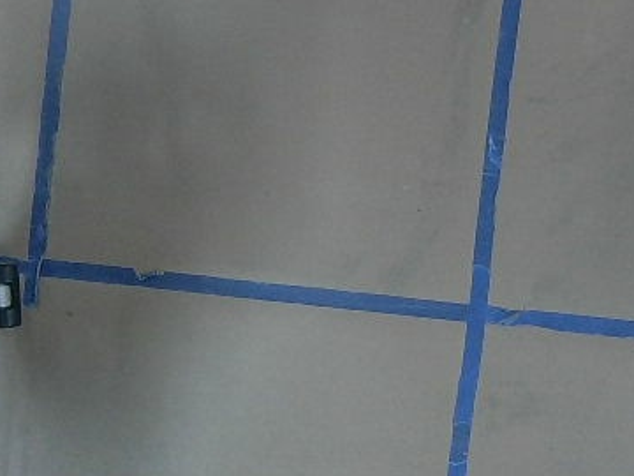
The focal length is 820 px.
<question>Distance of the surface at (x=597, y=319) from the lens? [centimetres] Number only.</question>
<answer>45.4</answer>
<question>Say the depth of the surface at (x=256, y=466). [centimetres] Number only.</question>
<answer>46.0</answer>
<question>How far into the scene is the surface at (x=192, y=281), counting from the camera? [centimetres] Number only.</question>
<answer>45.9</answer>
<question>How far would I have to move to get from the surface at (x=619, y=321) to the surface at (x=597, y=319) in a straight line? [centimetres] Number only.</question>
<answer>1.2</answer>
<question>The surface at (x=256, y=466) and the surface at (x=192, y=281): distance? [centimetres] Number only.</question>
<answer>11.1</answer>
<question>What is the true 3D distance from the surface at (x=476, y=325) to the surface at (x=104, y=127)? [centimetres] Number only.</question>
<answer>23.4</answer>
